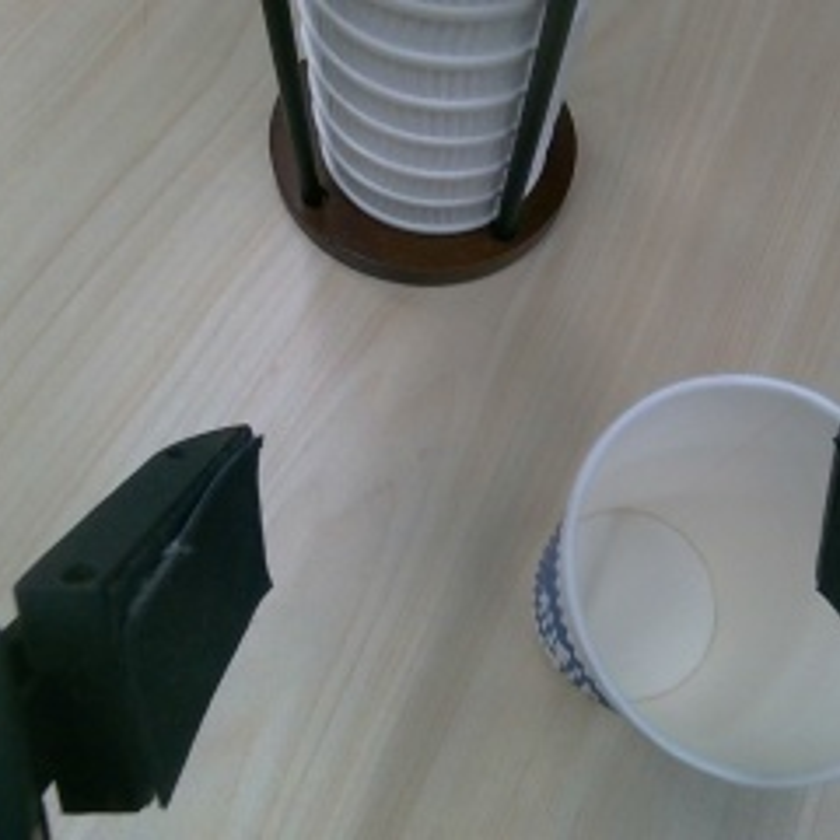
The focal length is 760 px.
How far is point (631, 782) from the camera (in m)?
0.218
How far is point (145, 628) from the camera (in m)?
0.069
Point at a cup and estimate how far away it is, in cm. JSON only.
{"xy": [694, 631], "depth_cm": 23.3}
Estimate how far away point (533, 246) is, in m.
0.267
